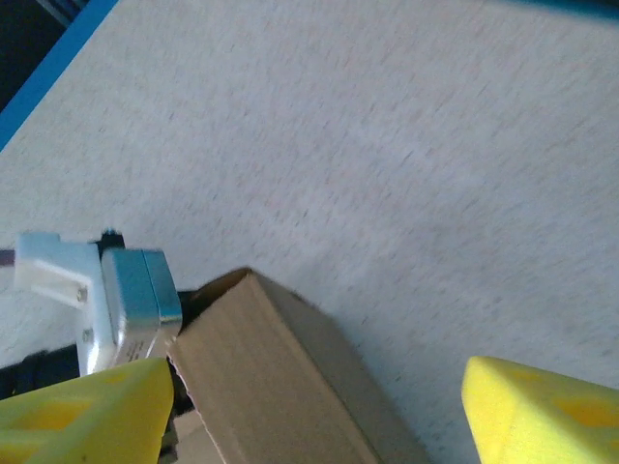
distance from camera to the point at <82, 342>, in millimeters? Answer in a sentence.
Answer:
The range from the camera to the point at <82, 342> is 153 millimeters.
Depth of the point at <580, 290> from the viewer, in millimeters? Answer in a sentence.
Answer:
The point at <580, 290> has a depth from the camera of 263 millimeters.
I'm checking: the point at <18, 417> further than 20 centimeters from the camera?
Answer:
No
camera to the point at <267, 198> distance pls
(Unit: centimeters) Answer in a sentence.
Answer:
The point at <267, 198> has a depth from the camera of 35.9 centimeters.
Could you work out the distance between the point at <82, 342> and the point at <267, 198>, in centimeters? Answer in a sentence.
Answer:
The actual distance between the point at <82, 342> and the point at <267, 198> is close to 22.7 centimeters.
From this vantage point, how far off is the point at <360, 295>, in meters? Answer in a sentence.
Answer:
The distance between the lens and the point at <360, 295> is 0.306 meters.
